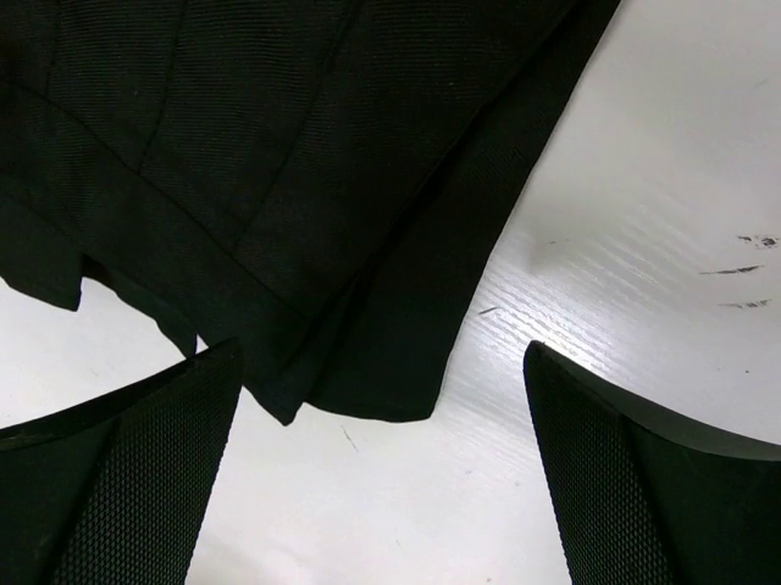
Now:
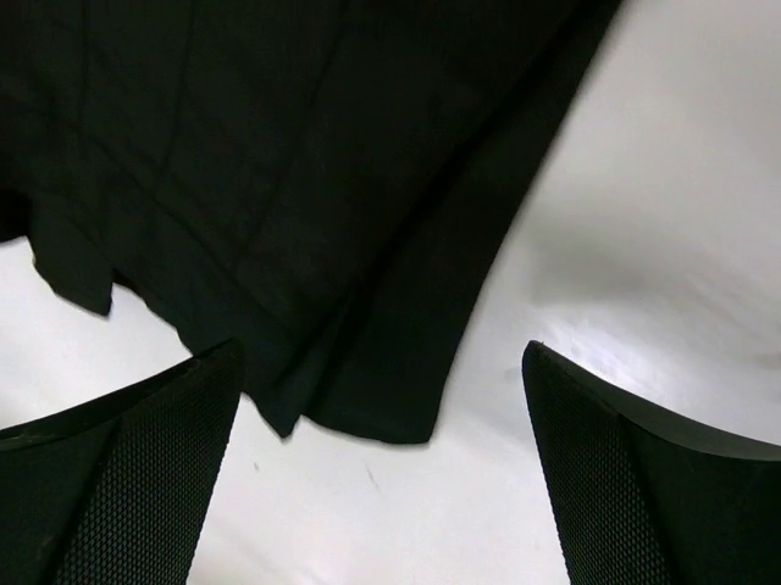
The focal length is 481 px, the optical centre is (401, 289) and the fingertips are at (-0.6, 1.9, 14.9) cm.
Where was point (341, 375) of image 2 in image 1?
[340, 355]
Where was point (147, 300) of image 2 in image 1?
[118, 288]
